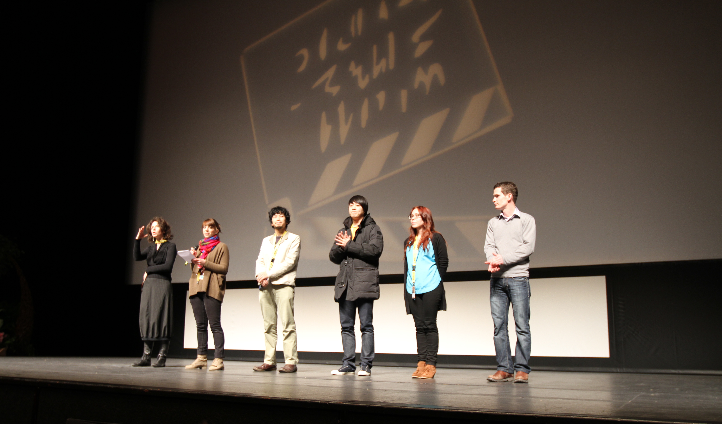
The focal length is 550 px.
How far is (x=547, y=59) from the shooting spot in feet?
15.3

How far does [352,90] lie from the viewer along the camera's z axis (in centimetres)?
547

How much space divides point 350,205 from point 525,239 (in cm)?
114

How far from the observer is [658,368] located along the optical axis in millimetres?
4105

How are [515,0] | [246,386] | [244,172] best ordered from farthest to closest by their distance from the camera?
[244,172] → [515,0] → [246,386]

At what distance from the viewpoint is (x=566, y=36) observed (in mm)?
4598

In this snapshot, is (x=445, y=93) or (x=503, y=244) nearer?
(x=503, y=244)

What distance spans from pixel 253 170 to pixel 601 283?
143 inches

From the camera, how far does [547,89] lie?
4.63 m

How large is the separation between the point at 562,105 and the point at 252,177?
127 inches

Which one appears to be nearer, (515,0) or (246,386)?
(246,386)

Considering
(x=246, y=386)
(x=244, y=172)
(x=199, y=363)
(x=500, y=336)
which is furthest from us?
(x=244, y=172)

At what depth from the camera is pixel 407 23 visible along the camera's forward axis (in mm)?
5246

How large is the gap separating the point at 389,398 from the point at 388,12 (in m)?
4.15

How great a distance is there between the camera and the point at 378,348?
5156mm

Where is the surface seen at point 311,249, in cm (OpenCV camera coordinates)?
(-49, 37, 548)

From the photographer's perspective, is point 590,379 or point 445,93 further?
point 445,93

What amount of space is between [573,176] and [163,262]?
3372 mm

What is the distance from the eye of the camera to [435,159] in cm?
497

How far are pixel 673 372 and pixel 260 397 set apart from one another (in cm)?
331

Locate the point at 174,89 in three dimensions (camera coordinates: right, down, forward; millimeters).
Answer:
(-2300, -1512, 6777)

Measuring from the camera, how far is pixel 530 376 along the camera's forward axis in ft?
12.3

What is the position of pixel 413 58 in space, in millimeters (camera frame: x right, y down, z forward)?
(496, -1446, 5180)
